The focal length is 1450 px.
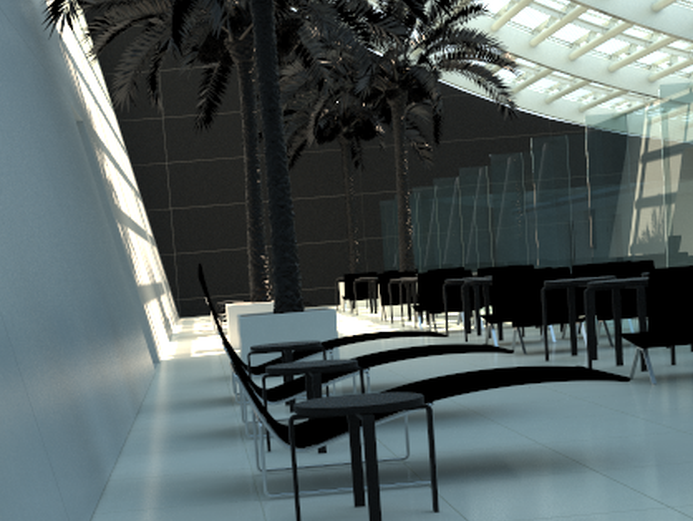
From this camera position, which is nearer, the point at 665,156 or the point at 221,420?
the point at 221,420

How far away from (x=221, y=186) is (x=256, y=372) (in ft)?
91.9

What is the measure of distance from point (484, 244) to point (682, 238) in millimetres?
11364

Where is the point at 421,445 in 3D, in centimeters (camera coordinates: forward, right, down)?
(849, 45, 109)

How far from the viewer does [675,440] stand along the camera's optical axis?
26.0 feet

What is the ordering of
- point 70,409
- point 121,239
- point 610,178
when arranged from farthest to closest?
point 121,239 > point 610,178 > point 70,409

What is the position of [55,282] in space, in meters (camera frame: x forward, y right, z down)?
(8.55, -1.73, 0.14)

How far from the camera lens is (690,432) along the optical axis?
27.0 feet

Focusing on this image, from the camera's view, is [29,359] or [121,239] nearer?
[29,359]

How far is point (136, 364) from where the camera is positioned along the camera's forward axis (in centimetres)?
1391

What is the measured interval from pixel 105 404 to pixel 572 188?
12.6 m

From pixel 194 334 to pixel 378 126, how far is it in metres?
9.85

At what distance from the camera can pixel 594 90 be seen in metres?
37.5

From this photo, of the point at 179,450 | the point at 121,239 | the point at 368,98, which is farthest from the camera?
the point at 368,98

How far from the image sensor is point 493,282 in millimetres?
16898

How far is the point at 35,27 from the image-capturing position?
49.1ft

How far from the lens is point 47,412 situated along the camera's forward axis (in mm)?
6316

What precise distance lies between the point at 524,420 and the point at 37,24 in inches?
326

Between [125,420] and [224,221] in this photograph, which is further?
[224,221]

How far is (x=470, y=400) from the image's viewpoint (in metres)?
10.9

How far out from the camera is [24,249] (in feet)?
24.5

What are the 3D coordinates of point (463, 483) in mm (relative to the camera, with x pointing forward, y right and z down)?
(6933, 565, 1077)

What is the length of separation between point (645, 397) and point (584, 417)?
1093 millimetres
